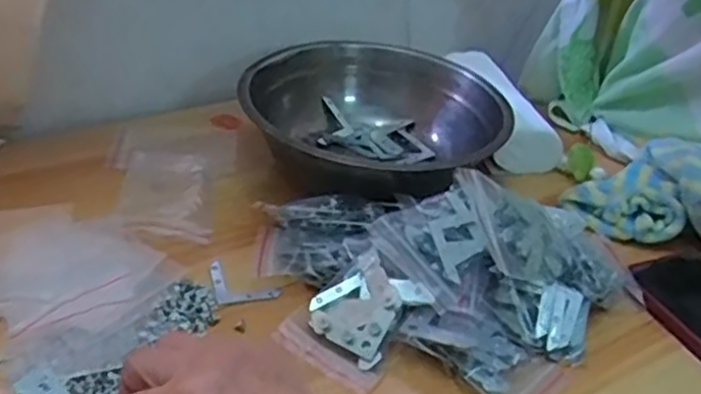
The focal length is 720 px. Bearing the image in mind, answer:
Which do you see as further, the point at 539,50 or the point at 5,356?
the point at 539,50

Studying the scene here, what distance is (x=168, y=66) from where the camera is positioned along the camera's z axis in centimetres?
64.1

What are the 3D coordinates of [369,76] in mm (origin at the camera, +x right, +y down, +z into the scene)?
(17, -108, 654)

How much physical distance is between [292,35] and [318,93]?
3.23 inches

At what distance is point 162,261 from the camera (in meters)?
0.454

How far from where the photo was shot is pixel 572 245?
0.478 meters

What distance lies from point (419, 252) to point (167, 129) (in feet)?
0.939

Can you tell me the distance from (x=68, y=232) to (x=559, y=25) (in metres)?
0.464

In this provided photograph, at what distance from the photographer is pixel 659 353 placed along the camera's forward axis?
0.467 meters

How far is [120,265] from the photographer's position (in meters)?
0.445

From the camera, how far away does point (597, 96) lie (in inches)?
27.48

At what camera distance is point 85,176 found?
55.2cm

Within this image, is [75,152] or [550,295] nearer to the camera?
[550,295]

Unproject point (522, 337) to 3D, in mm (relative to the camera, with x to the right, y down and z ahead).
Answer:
(105, 86, 442)

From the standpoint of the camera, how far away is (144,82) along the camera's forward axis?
0.641 m

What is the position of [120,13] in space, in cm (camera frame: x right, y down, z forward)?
(-19.1, -15.2, 60.1)

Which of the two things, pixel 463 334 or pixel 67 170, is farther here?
pixel 67 170

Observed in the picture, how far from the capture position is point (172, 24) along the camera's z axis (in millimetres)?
628

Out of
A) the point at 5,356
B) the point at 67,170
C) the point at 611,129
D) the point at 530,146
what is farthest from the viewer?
the point at 611,129

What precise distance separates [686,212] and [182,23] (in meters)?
0.437

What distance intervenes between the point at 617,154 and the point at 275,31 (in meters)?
0.335

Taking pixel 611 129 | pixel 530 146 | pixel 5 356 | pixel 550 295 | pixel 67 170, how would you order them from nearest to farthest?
pixel 5 356 < pixel 550 295 < pixel 67 170 < pixel 530 146 < pixel 611 129

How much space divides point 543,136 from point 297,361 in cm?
31.3
